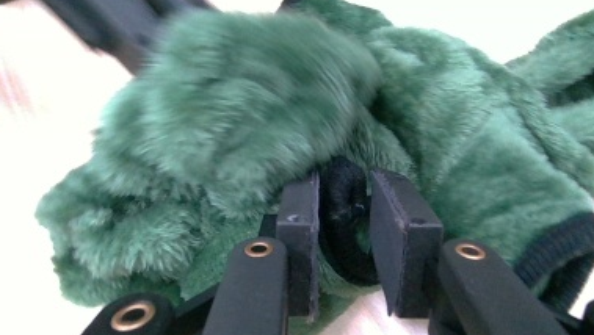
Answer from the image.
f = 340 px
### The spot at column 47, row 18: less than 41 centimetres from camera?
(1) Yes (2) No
1

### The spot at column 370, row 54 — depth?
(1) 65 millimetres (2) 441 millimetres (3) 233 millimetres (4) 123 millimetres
4

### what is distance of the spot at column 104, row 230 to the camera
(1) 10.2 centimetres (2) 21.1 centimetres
1

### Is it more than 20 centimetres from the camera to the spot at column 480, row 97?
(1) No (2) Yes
1

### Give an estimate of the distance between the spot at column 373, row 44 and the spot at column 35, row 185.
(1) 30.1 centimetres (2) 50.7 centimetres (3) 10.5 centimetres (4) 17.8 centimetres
4

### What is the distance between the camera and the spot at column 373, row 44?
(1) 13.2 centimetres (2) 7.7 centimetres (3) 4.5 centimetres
1

